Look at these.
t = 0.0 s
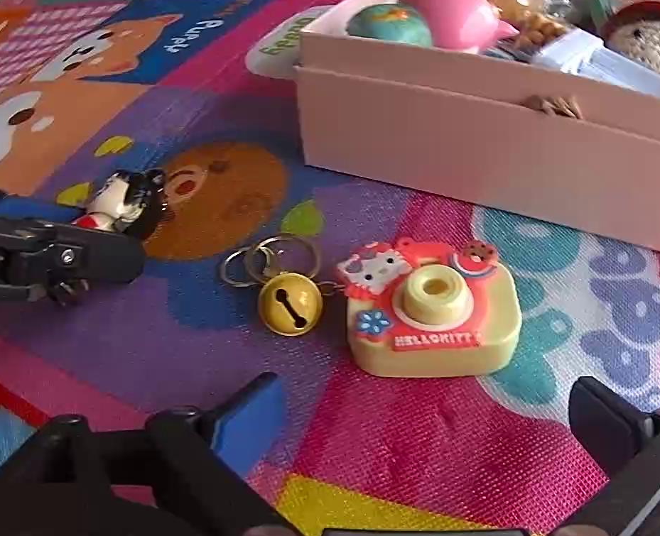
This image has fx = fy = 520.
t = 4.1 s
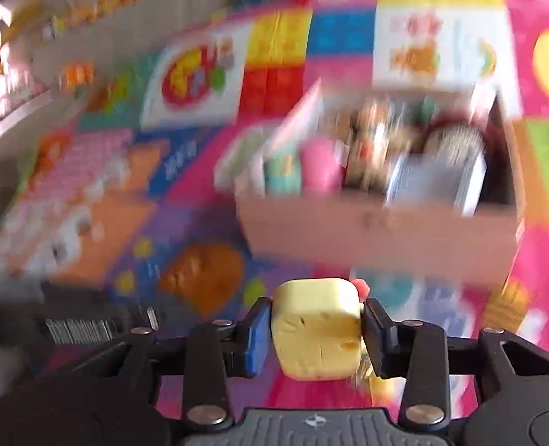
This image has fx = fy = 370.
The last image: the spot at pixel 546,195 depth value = 272 millimetres.
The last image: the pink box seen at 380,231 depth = 231 millimetres.
